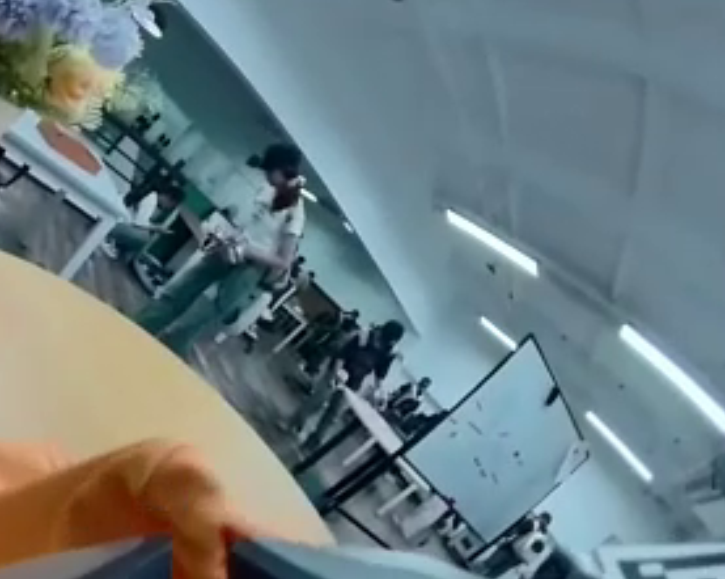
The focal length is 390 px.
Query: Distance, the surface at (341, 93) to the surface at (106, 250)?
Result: approx. 2.86 m
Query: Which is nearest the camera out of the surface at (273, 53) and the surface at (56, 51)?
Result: the surface at (56, 51)
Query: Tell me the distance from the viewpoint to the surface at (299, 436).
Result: approx. 3.64 m
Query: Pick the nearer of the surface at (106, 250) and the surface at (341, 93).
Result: the surface at (106, 250)
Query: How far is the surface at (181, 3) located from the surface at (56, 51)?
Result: approx. 3.70 m
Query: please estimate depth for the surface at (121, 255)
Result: approx. 3.11 m
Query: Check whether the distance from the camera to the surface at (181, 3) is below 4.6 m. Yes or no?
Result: yes
